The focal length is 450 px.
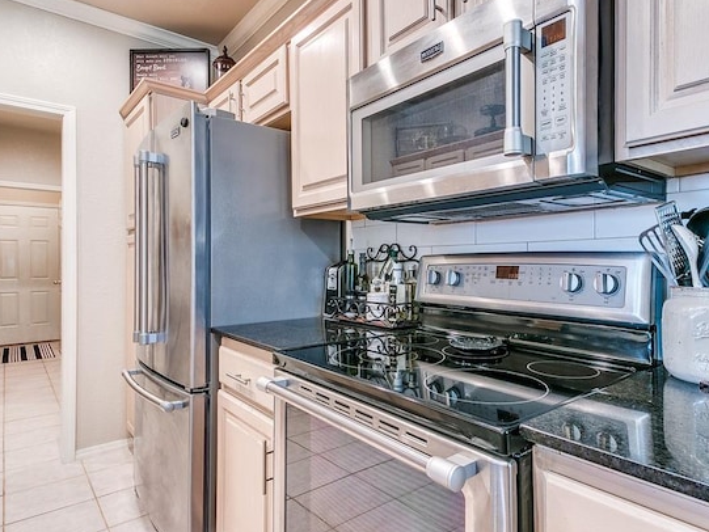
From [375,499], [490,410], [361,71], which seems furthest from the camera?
[361,71]

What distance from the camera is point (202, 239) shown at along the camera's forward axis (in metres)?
1.70

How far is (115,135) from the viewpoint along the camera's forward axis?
2.97m

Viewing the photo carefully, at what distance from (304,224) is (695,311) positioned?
4.91 ft

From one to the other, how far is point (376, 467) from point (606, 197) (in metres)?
0.83

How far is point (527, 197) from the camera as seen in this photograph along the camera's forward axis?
1.08 meters

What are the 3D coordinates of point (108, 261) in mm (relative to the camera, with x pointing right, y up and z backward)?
(-1549, 29, -2931)

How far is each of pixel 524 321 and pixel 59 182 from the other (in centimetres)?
600

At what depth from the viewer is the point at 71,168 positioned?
9.22 ft

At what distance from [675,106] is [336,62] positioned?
115 cm

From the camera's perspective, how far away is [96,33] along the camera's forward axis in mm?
2914

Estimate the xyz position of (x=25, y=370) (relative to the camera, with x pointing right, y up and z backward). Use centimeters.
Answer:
(-349, -111, -499)

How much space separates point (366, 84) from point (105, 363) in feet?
8.18

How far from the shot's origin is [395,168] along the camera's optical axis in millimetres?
1370

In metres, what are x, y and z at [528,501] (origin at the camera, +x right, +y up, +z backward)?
(0.28, -0.38, -0.70)

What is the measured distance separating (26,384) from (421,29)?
192 inches

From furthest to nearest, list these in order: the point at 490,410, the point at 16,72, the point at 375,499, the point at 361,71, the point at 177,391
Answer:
the point at 16,72
the point at 177,391
the point at 361,71
the point at 375,499
the point at 490,410

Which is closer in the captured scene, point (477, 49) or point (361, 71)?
point (477, 49)

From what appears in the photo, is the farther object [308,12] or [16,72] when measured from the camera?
[16,72]

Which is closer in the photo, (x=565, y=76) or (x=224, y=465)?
(x=565, y=76)

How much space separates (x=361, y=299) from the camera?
1.84 m

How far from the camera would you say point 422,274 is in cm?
163

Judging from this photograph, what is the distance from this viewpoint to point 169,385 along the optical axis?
1.78m
